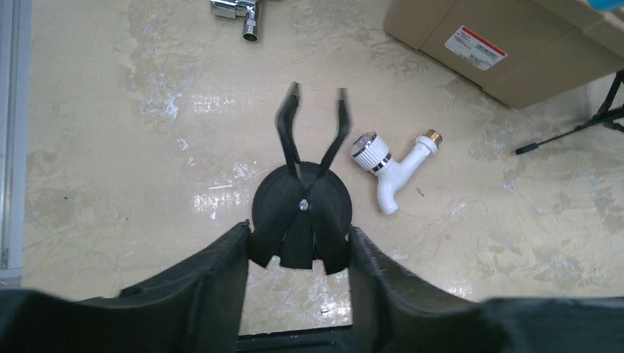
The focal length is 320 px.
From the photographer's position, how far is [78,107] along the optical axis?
1.146 ft

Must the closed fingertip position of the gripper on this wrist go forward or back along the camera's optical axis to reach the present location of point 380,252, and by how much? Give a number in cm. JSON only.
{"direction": "back", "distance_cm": 4.0}

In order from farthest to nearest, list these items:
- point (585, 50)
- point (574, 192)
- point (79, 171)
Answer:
point (574, 192) → point (79, 171) → point (585, 50)

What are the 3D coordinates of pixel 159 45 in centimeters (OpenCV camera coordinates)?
(-18.3, -15.5, 36.5)

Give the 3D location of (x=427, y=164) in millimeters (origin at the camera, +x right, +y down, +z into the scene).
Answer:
(130, -18, 374)

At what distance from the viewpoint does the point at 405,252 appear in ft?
1.180

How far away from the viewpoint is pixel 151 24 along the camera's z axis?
367 millimetres

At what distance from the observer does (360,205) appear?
0.362 metres

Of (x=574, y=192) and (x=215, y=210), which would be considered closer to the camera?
(x=215, y=210)

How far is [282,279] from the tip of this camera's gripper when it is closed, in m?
0.217

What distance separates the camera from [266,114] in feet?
1.199

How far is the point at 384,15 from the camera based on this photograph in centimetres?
39.2

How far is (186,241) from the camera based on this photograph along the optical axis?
1.123 ft

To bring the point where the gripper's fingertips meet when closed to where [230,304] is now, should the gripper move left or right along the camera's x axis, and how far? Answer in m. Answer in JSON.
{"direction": "left", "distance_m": 0.021}

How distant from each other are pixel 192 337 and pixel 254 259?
0.059m

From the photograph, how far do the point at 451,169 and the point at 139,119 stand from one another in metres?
0.365

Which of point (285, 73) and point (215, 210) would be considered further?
point (285, 73)

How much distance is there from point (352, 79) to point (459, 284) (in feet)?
0.887

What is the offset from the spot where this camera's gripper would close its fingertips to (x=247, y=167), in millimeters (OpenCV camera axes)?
(-70, -38, 209)

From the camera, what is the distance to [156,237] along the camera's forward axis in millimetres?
340

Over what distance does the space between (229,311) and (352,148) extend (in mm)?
271

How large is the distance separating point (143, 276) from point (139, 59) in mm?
244

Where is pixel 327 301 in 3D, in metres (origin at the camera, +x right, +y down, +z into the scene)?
(0.012, 0.135, 0.347)

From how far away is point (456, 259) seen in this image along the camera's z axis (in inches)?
14.30

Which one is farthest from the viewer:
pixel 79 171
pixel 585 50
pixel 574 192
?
pixel 574 192

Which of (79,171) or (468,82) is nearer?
(79,171)

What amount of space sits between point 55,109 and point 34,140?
0.130 feet
